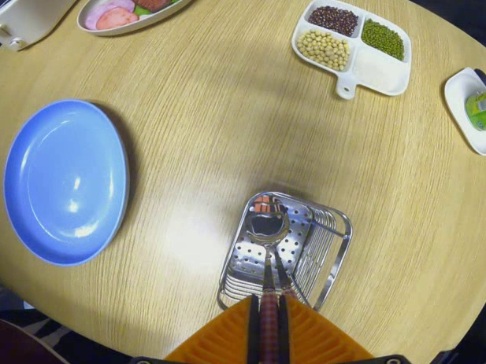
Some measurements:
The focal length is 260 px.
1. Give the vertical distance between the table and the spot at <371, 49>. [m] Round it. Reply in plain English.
Relative to the table, the height of the spot at <371, 49> is 0.02 m.
